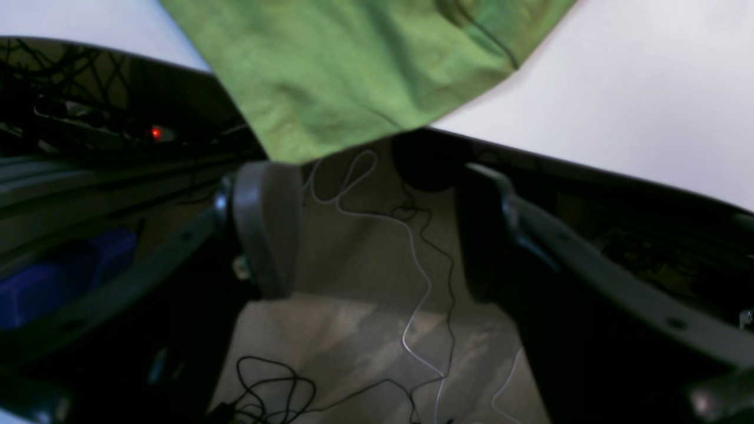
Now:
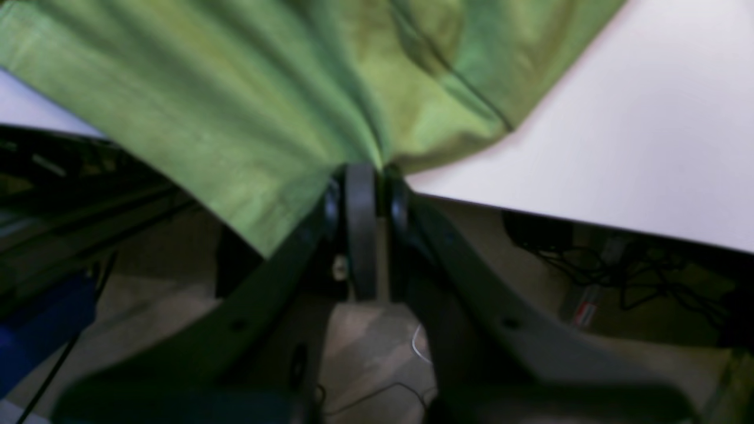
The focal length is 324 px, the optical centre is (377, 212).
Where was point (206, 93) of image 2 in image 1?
[288, 41]
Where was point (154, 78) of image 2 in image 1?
[250, 27]
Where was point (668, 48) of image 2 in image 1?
[620, 26]
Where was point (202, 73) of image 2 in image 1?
[288, 25]
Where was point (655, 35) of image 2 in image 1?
[611, 15]
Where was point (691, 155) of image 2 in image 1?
[640, 108]
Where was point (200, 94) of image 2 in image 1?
[284, 41]
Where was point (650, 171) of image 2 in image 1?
[610, 118]
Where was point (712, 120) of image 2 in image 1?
[654, 81]
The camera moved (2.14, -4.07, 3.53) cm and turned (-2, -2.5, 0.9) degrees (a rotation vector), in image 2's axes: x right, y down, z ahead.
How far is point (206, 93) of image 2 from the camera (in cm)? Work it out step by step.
Match in image 1: (288, 41)
Lens distortion: small
Corrected for the turn = (288, 41) rotated by (2, 2.5, -0.9) degrees = (299, 30)
Shift in x = 299 - 206 = 93 px
Pixels from centre = 299 - 377 = -78 px
Depth = (focal length × move right - pixels from centre × move ahead) / shift = (324 × 2.14 - (-78) × 3.53) / 93 = (693.36 - (-275.34)) / 93 = 968.7 / 93 = 10.4 cm
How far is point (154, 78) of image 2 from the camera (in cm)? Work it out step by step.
Match in image 1: (250, 27)
Lens distortion: small
Corrected for the turn = (250, 27) rotated by (2, 2.5, -0.9) degrees = (261, 17)
Shift in x = 261 - 154 = 107 px
Pixels from centre = 261 - 377 = -116 px
Depth = (focal length × move right - pixels from centre × move ahead) / shift = (324 × 2.14 - (-116) × 3.53) / 107 = (693.36 - (-409.48)) / 107 = 1102.84 / 107 = 10.3 cm
